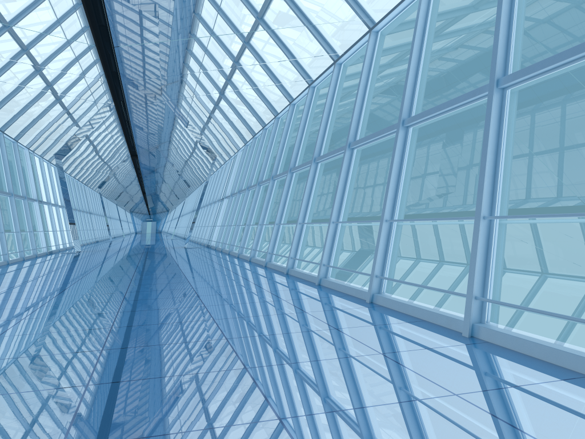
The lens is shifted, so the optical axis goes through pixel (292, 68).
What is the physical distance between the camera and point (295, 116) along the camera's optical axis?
3136 centimetres

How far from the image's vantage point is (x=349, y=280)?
2752 cm

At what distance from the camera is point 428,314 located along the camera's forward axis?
469 cm

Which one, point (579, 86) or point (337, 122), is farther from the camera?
point (579, 86)

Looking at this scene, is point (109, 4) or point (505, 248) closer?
point (109, 4)

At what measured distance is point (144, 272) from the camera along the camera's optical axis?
1078 centimetres

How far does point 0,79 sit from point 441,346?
9954mm

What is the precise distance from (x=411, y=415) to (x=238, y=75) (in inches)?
329

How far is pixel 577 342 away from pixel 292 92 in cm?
4332

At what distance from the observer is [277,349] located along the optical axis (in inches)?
149

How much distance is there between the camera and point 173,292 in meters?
7.30

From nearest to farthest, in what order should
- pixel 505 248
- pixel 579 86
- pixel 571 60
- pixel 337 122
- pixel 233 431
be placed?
pixel 233 431, pixel 571 60, pixel 337 122, pixel 505 248, pixel 579 86

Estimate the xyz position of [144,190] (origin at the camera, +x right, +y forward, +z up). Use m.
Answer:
(-11.17, 36.59, -9.18)

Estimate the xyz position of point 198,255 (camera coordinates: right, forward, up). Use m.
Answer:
(-3.18, 16.35, -6.32)

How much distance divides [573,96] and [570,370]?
53480mm

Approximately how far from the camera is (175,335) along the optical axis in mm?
4391

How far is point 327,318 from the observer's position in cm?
494

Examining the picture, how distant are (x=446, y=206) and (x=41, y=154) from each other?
2915 cm

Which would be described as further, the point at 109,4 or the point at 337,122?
the point at 337,122

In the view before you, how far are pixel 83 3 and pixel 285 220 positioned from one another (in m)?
20.0

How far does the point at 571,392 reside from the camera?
2.67 meters

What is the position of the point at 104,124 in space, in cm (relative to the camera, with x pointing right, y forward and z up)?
(-509, 1311, -151)

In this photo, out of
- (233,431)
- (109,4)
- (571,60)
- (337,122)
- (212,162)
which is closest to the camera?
(233,431)
